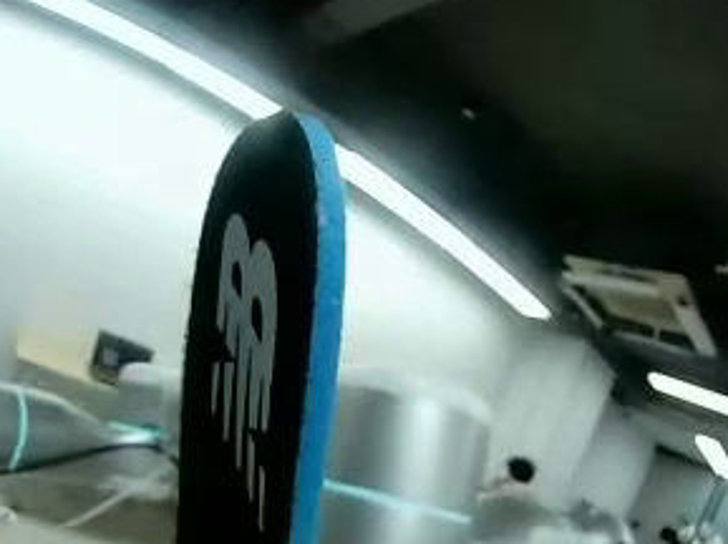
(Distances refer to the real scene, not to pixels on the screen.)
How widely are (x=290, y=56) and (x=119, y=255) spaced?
61.32 inches

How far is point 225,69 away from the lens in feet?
8.83

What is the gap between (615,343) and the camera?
173.85 inches

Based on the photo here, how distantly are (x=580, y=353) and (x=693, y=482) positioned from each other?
3.48 m

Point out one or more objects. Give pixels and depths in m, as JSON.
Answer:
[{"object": "insole", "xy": [258, 368], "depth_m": 0.115}]

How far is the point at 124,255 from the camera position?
2.82m

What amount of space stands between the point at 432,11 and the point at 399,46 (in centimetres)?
45.7

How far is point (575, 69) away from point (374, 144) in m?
1.37

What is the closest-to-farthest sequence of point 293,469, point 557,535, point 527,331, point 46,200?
point 293,469 → point 557,535 → point 46,200 → point 527,331

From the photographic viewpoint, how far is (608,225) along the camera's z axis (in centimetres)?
385.5

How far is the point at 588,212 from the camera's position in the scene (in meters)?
3.93

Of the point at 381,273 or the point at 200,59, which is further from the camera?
the point at 381,273

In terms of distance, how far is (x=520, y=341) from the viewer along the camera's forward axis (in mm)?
4714

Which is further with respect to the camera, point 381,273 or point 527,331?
point 527,331

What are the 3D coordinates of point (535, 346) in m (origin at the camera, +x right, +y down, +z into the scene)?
(1.593, 0.629, 4.721)

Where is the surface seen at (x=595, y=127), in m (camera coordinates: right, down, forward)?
(1.439, -0.944, 3.010)

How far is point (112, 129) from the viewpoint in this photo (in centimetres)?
272.8

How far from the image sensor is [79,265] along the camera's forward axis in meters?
2.67
